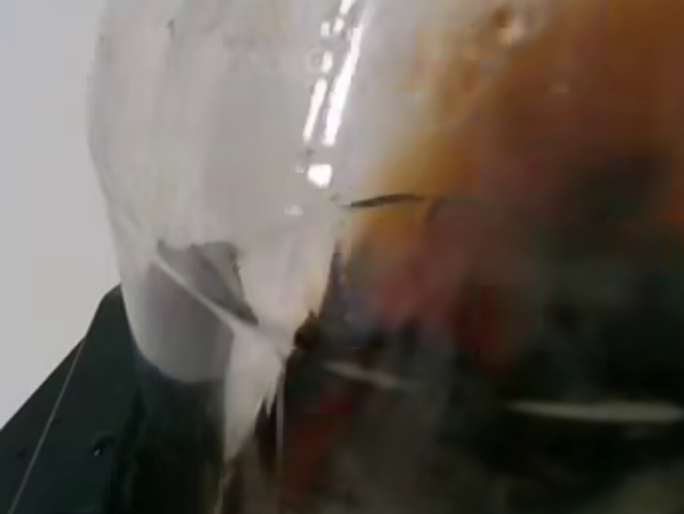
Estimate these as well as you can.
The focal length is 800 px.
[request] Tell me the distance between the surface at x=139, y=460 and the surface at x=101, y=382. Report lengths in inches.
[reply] 0.3
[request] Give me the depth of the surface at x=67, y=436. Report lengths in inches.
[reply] 2.7
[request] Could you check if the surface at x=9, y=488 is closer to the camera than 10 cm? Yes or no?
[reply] Yes
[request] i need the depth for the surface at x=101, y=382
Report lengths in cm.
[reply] 7.2
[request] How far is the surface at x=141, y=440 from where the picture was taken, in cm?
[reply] 6.9
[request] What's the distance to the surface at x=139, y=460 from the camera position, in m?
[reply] 0.069
